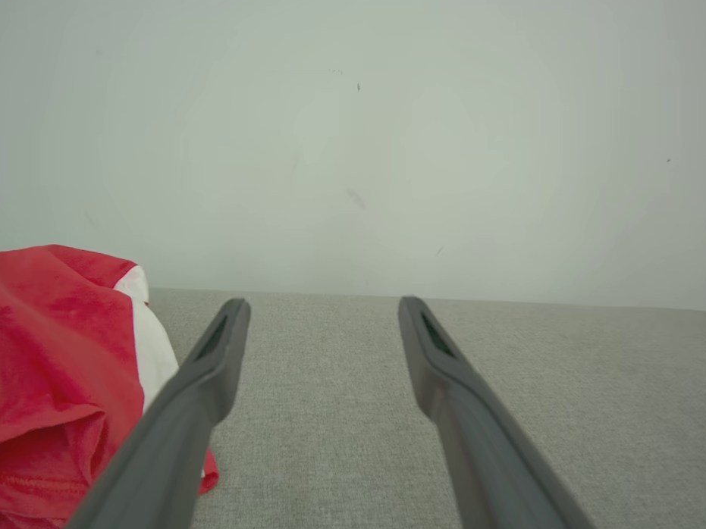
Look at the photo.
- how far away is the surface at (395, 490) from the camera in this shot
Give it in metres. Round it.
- About 0.21 metres.
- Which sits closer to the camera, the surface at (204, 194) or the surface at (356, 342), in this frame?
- The surface at (356, 342).
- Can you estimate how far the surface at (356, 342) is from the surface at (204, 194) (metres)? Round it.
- About 0.37 metres.
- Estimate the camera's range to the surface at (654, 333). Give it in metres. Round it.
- About 0.46 metres.
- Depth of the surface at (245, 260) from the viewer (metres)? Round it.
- About 0.62 metres.
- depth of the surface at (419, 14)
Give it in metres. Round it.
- About 0.55 metres.
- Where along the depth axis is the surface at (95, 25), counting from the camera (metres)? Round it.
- About 0.47 metres.
